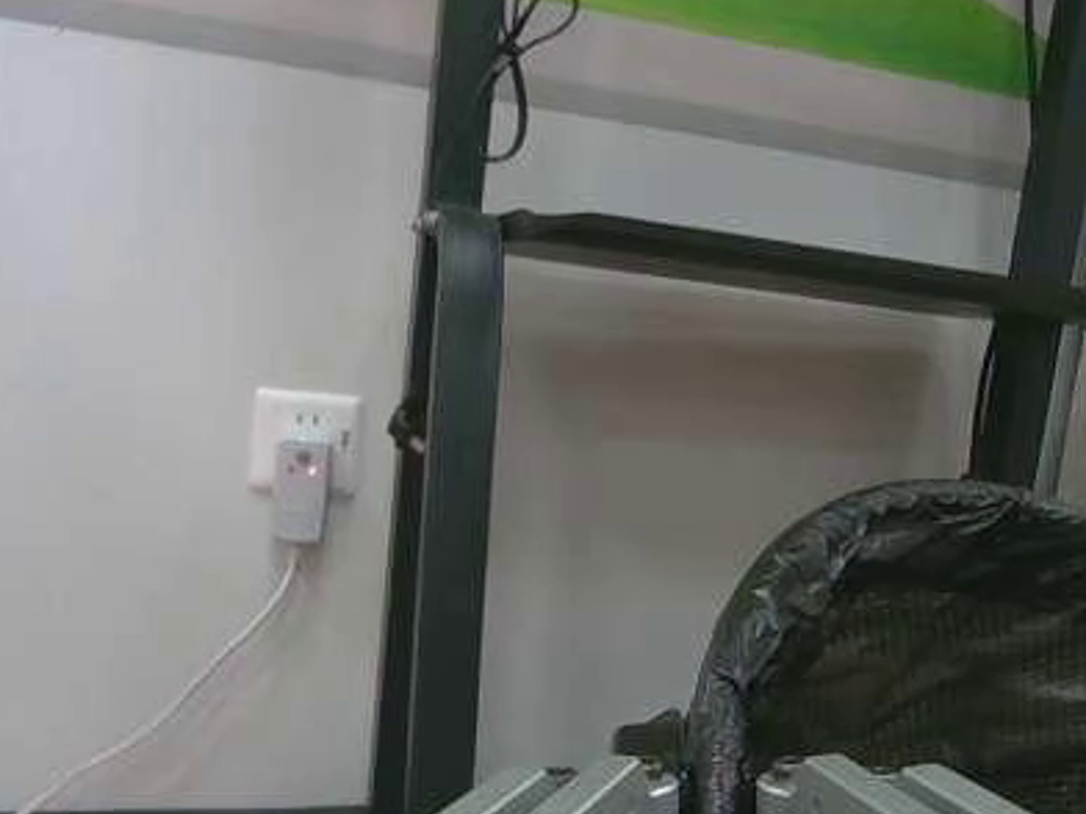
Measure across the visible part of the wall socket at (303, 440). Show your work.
Real size ≈ 8.6 cm
Opposite edges: (249, 437), (357, 444)
Size in pixels = √((357 - 249)² + (444 - 437)²) = 108 px
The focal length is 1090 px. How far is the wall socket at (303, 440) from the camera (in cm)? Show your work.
Depth = focal length × real size / size in pixels = 1090 × 8.6 / 108 = 86.8 cm
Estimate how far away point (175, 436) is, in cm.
87.6
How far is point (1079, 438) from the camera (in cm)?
101.8
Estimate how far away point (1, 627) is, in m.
0.87
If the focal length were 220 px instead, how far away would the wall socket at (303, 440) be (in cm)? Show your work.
Depth = focal length × real size / size in pixels = 220 × 8.6 / 108 = 17.5 cm
